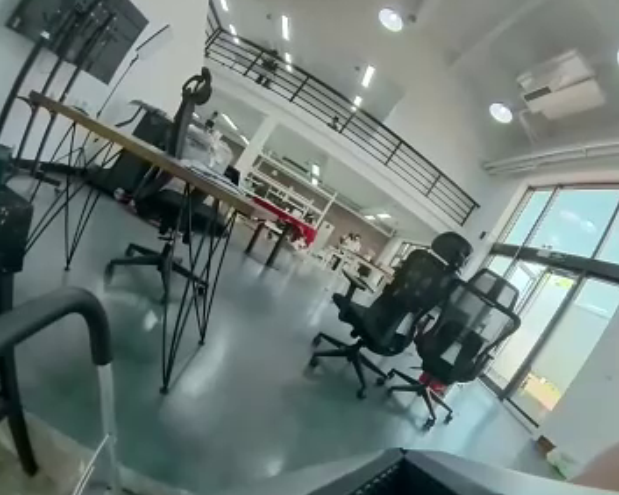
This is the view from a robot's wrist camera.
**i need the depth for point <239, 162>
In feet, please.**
19.9 ft

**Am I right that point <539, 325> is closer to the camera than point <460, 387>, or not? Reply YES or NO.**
NO

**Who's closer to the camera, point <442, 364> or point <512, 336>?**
Point <442, 364>

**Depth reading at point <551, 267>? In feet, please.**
11.1 ft

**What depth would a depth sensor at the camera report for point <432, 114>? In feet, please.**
19.9 ft

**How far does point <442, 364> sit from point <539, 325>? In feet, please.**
10.6 ft

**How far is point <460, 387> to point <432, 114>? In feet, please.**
20.6 ft

